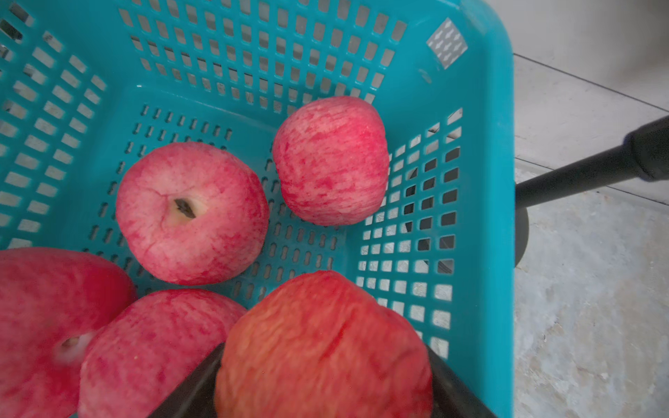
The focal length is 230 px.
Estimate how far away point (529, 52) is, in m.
0.159
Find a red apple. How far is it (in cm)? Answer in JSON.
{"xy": [331, 145], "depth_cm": 11.9}
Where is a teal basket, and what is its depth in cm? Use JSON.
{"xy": [124, 77], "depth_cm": 16.7}
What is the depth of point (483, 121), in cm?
10.0
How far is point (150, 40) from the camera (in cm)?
14.7
